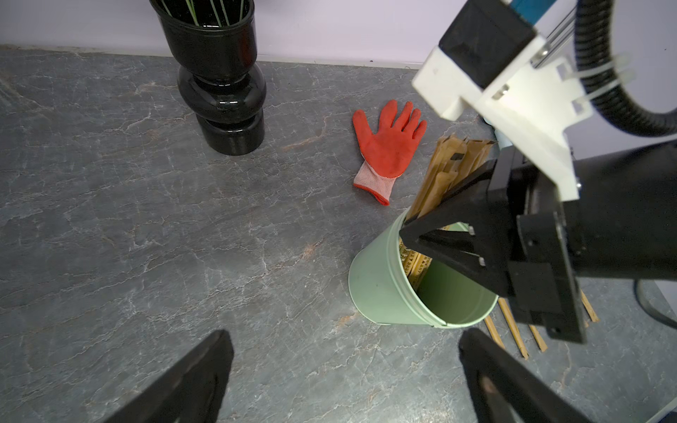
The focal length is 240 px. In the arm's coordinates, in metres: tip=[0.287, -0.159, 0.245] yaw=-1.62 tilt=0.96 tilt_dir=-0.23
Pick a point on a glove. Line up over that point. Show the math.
Glove: pixel (386, 148)
Spot straight below the gripper: (295, 339)
Error right in the image ≈ 0.138 m
Error up in the image ≈ 0.288 m
Image right, in the arm's axes = (cos(yaw), sin(yaw)) = (cos(-1.62), sin(-1.62)) = (-0.049, -0.999)
Image up, in the arm's axes = (-sin(yaw), cos(yaw)) = (0.999, -0.049)
Move = error right × image right + error up × image up = 0.138 × (-0.049, -0.999) + 0.288 × (0.999, -0.049) = (0.281, -0.152) m
New position = tip + move = (0.287, -0.159) + (0.281, -0.152) = (0.568, -0.311) m
Distance to move = √(0.281² + (-0.152)²) = 0.319 m
Lined up already (within 0.02 m)? 0.319 ≥ 0.02, so no
